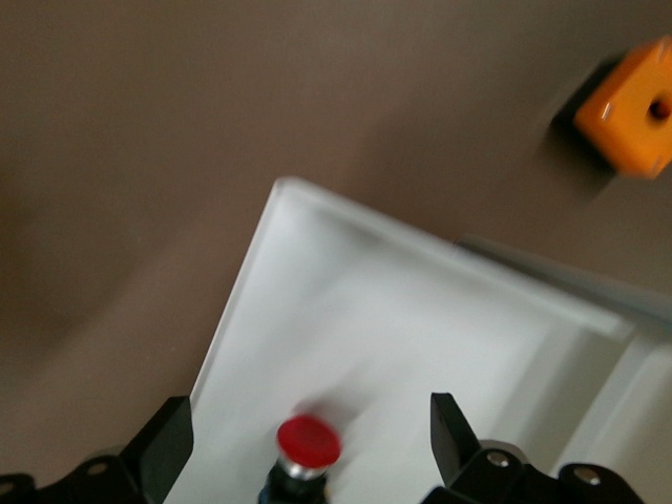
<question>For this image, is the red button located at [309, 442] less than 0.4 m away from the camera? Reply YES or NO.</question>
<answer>YES.</answer>
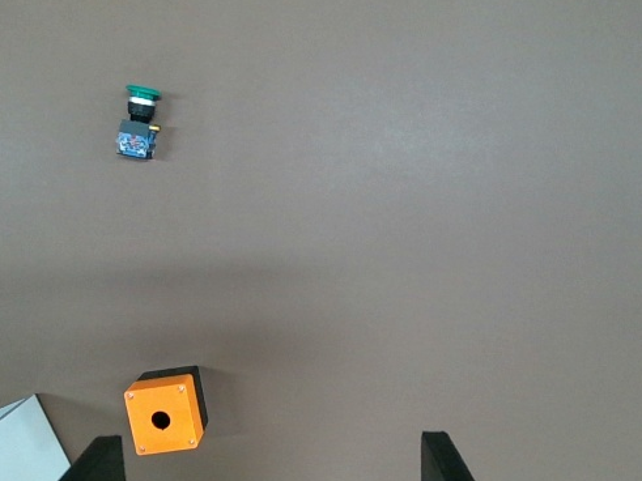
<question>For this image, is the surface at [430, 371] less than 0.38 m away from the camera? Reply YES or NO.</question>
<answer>NO.</answer>
